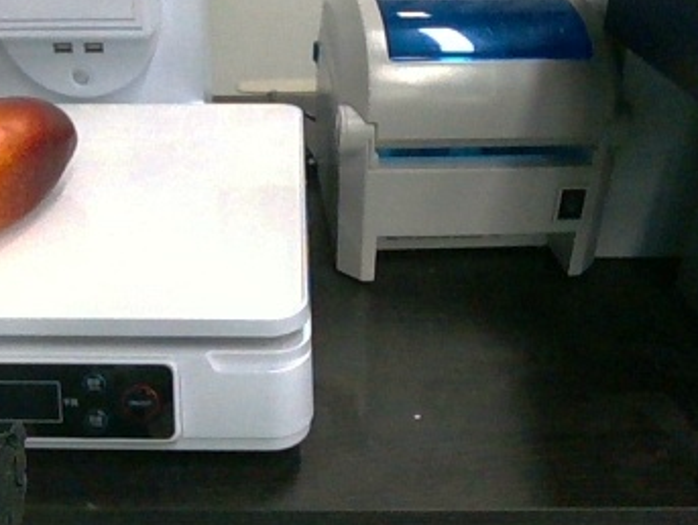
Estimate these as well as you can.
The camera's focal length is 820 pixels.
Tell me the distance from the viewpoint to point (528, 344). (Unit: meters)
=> about 0.493 m
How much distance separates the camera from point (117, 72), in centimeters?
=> about 64.9 cm
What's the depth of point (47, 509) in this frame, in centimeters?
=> about 35.7 cm
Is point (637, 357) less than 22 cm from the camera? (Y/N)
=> N
